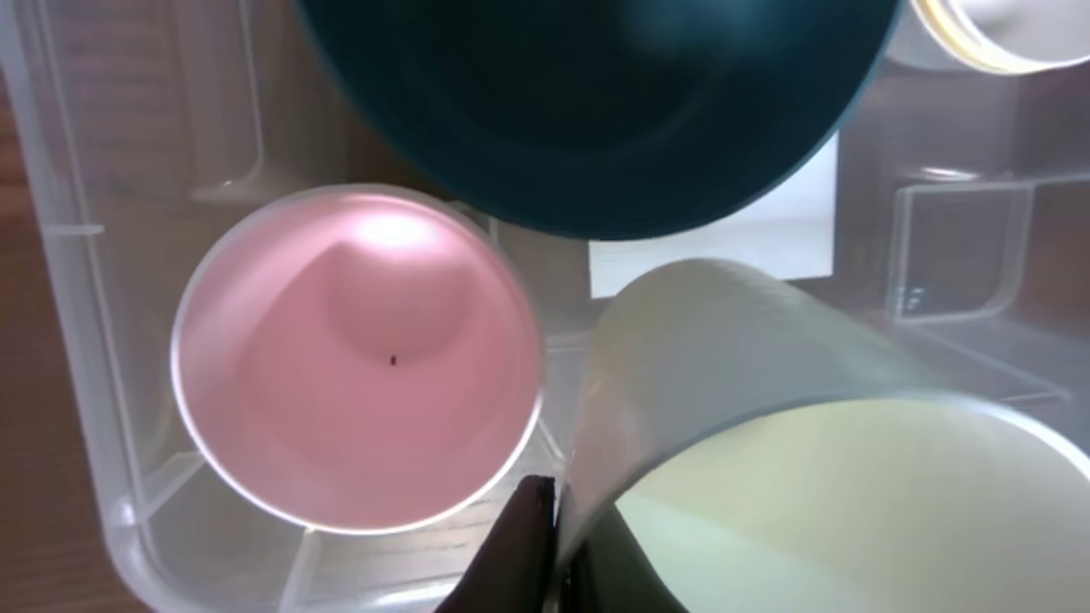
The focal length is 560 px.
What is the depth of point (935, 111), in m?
0.272
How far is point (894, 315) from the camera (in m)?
0.291
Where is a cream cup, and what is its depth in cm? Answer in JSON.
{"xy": [818, 477], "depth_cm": 13.3}
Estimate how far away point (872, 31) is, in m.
0.150
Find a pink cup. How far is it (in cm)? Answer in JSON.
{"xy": [358, 358], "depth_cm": 19.4}
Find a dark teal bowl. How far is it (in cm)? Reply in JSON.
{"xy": [595, 103], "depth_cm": 21.3}
